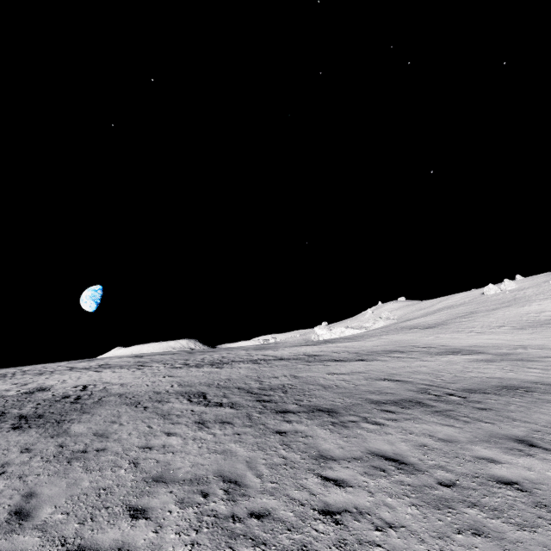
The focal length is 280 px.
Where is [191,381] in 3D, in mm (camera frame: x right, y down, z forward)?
(-5718, 7242, 18766)

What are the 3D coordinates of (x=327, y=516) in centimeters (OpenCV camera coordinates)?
(96, 446, 510)

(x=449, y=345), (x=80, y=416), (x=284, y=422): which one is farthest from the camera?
(x=449, y=345)

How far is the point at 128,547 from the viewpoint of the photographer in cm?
448

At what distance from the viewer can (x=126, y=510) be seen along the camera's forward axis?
5.40m

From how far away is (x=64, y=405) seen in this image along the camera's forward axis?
14109 mm

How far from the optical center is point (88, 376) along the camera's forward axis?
83.1ft

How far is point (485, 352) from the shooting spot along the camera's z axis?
23.8 metres

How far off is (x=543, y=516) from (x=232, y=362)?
25588 mm

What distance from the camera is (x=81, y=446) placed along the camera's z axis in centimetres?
855

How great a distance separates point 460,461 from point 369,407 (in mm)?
4660

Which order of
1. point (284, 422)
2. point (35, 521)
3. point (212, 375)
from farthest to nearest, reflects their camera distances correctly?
point (212, 375), point (284, 422), point (35, 521)

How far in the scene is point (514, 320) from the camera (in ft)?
123

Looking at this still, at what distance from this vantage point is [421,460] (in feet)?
23.3

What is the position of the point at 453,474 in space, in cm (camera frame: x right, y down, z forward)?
(413, 463, 640)

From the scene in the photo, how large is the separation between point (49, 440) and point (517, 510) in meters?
12.8

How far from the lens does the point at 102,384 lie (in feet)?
65.5

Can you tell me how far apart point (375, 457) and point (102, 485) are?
667 centimetres

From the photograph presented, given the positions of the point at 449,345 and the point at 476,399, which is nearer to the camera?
the point at 476,399

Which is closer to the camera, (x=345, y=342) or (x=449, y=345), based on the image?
(x=449, y=345)

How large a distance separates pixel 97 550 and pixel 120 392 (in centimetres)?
1405

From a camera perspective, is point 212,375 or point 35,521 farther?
point 212,375

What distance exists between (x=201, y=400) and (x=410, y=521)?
34.9 ft
